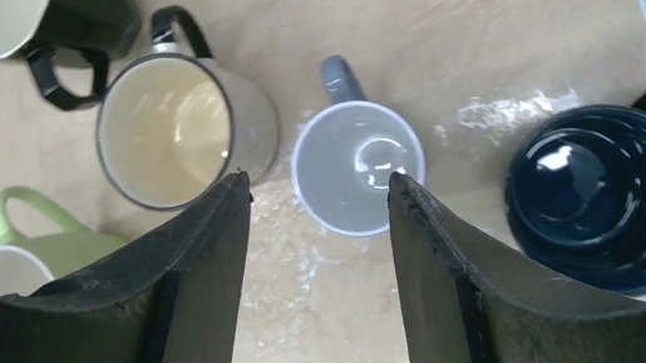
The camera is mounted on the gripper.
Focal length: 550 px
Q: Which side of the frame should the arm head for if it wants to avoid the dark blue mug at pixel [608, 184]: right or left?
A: left
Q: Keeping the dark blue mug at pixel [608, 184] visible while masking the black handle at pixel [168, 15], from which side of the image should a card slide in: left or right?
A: left
